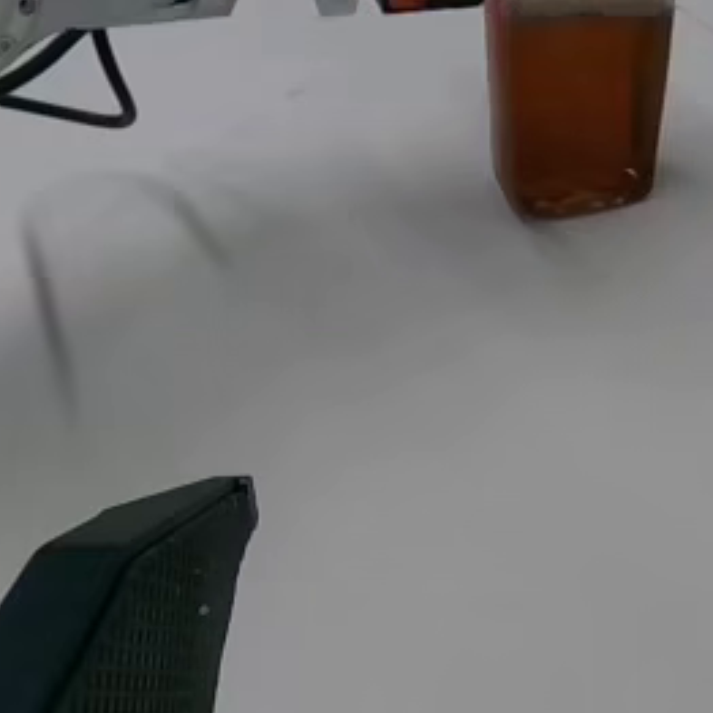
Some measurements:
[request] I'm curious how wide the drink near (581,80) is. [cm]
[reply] About 6 cm across.
